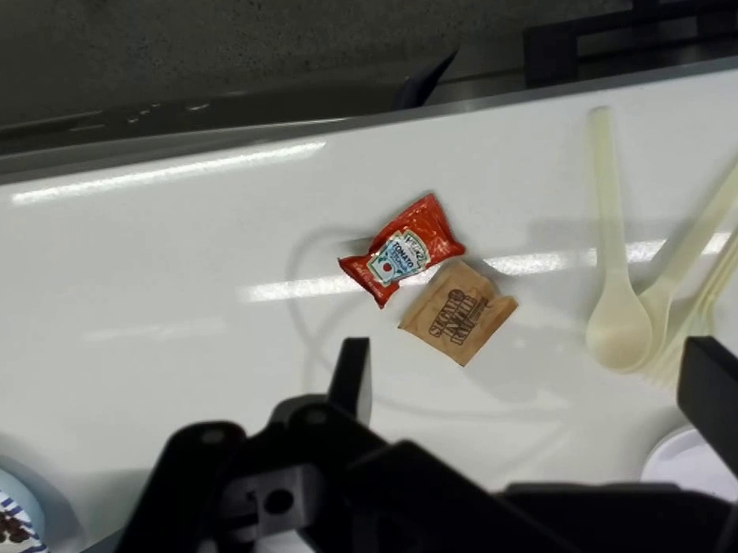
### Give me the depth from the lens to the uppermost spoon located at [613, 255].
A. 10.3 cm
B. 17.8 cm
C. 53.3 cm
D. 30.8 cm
D. 30.8 cm

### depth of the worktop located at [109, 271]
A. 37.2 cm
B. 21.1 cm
A. 37.2 cm

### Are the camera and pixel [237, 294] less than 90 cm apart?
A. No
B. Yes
B. Yes

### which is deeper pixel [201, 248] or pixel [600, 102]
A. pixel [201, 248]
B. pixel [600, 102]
A. pixel [201, 248]

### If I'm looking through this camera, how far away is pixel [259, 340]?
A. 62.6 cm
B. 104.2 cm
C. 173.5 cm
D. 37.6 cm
D. 37.6 cm

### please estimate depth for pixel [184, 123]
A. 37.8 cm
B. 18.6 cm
A. 37.8 cm

